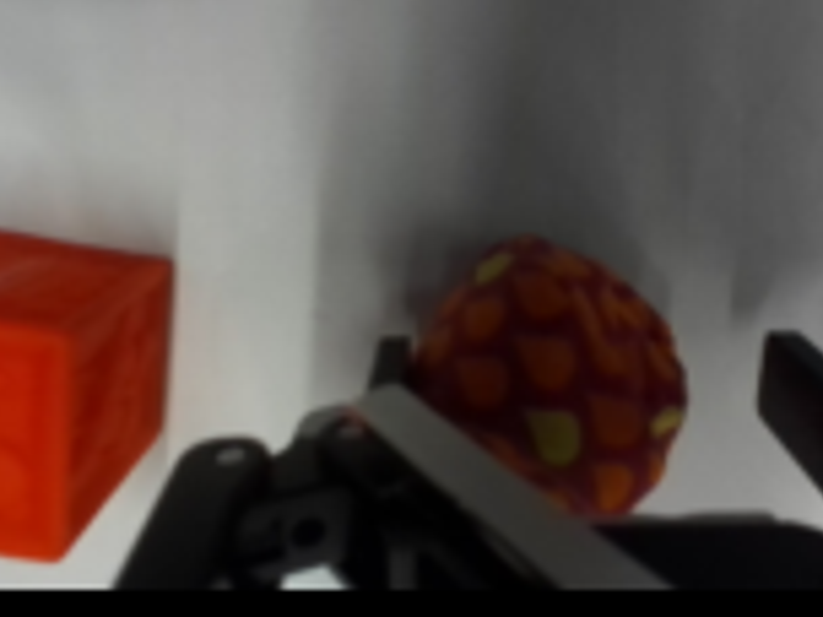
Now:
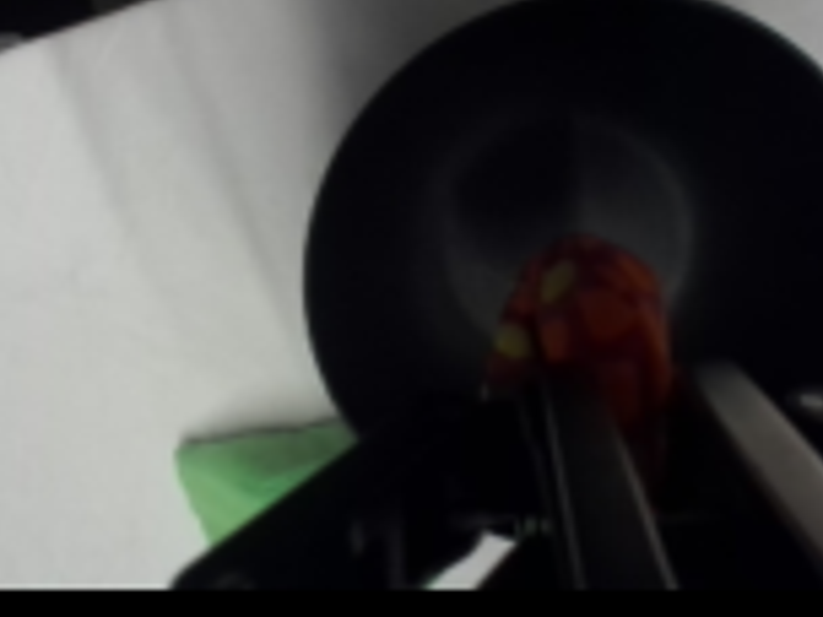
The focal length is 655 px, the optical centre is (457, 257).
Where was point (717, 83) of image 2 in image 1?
out of view
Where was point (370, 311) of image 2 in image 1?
out of view
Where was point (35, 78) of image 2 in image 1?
out of view
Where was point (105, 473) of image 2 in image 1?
out of view
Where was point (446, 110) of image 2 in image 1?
out of view
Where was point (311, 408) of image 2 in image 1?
out of view
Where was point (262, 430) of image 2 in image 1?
out of view
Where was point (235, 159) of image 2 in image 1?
out of view
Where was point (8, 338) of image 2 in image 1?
out of view
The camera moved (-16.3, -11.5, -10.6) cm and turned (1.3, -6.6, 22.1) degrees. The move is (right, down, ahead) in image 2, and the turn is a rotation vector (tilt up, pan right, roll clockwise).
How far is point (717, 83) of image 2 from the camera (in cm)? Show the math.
Same point in image 1: out of view, so can't triangulate
Depth by eye: about 21.0 cm
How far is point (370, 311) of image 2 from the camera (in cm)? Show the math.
Same point in image 1: out of view, so can't triangulate
Depth by eye: about 22.5 cm
